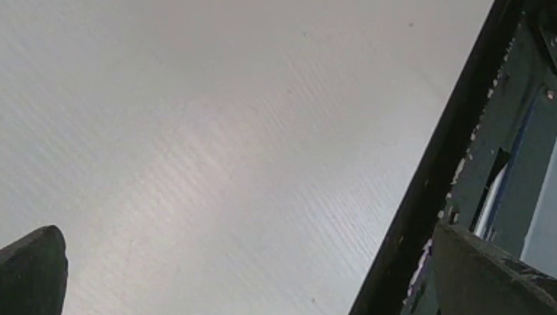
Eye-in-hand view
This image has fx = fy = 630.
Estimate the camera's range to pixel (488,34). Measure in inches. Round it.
22 inches
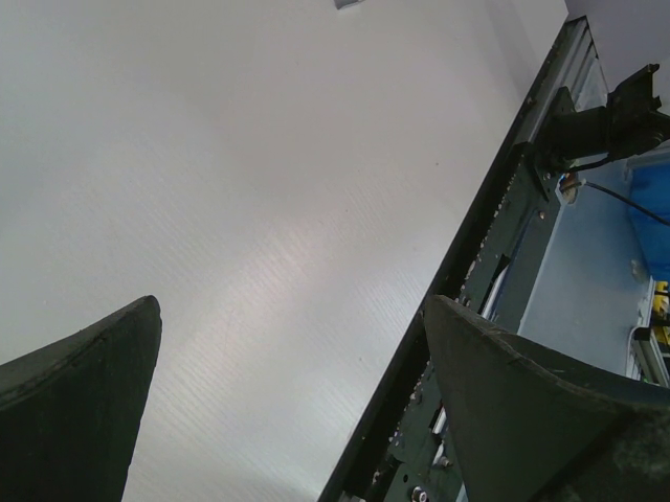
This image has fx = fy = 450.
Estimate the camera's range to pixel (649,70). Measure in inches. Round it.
21 inches
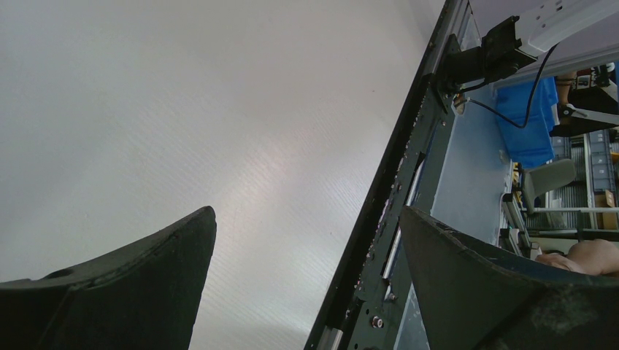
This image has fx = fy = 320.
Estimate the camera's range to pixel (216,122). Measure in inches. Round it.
10 inches
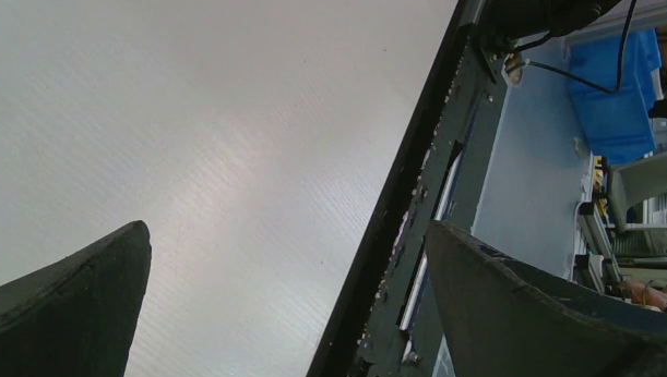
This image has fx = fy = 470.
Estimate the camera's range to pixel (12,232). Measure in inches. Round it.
8 inches
